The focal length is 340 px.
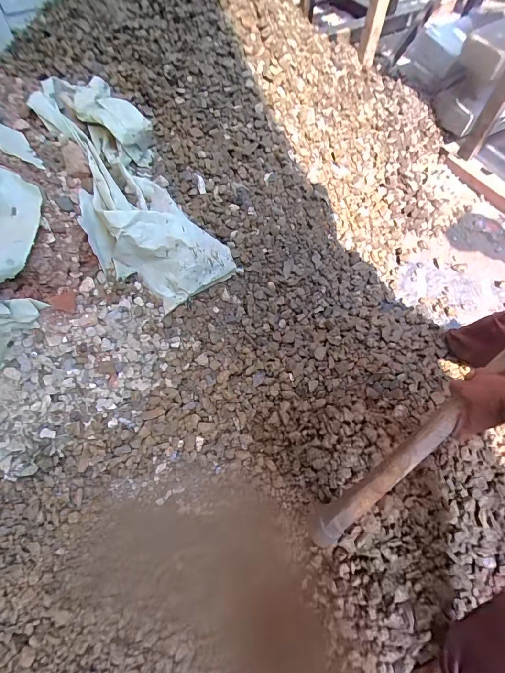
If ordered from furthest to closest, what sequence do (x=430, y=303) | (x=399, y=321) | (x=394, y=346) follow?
1. (x=430, y=303)
2. (x=399, y=321)
3. (x=394, y=346)

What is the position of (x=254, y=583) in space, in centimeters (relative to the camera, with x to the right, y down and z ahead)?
(0.4, 55.2, 76.6)

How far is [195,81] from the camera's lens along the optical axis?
1.08 m

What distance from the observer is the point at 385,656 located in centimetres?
64.7

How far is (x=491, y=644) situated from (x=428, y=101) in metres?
1.87

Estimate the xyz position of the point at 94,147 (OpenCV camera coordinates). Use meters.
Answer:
(-0.425, -0.508, 0.923)

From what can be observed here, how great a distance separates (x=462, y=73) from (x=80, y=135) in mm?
1561

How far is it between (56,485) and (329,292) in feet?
2.99

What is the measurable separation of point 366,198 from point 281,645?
130.4 cm

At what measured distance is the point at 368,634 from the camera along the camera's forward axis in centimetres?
66.0

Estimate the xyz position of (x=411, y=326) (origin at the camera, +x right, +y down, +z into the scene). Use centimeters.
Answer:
(48.8, -3.2, 105.2)

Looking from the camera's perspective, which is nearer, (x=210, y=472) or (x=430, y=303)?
(x=210, y=472)

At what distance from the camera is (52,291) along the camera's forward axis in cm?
81.9

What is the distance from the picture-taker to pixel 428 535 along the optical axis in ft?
2.27

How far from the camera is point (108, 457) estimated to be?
82.2 centimetres

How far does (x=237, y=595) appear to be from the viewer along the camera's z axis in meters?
0.75

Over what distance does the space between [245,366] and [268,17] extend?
1.09 meters

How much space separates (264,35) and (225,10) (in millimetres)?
132

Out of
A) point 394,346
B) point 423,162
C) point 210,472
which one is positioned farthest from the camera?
point 423,162

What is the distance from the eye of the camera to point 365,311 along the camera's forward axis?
1.12 m

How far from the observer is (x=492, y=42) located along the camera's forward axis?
1.18 metres

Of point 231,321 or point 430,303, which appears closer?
point 231,321

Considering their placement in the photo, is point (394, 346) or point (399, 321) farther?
point (399, 321)
